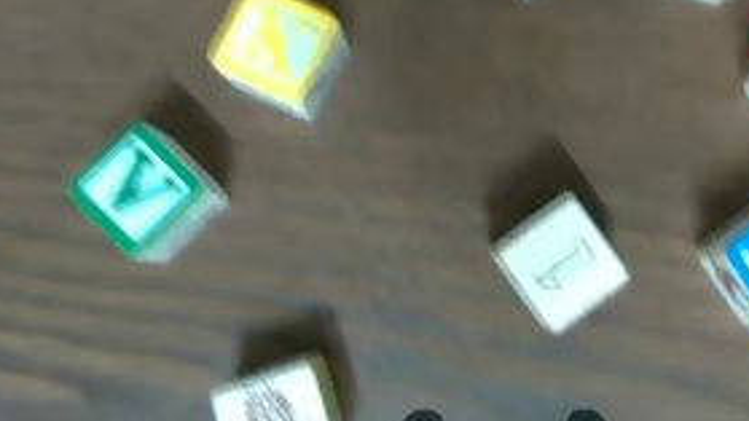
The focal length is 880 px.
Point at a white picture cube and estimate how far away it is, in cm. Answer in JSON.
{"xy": [557, 258], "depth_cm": 26.5}
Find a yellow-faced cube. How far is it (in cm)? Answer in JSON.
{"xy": [277, 54], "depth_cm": 26.7}
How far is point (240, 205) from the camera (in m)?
0.291
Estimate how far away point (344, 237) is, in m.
0.292
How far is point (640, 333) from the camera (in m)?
0.295
